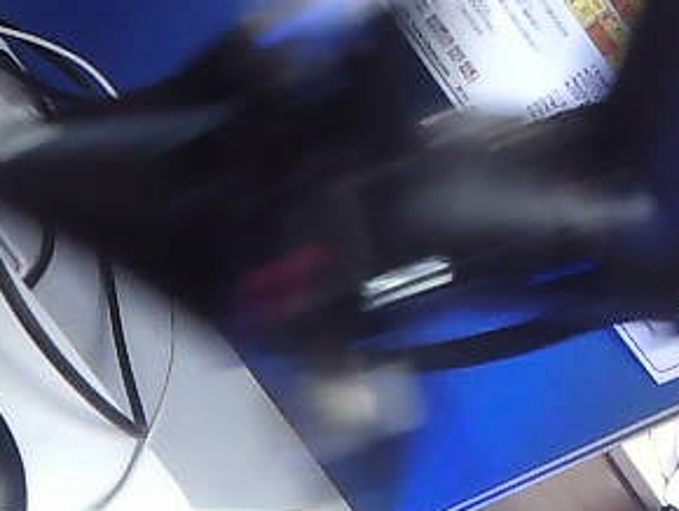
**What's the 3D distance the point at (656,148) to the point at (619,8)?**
14.5 inches

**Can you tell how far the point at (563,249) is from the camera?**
10.5 inches

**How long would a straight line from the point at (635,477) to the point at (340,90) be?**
56.4 inches

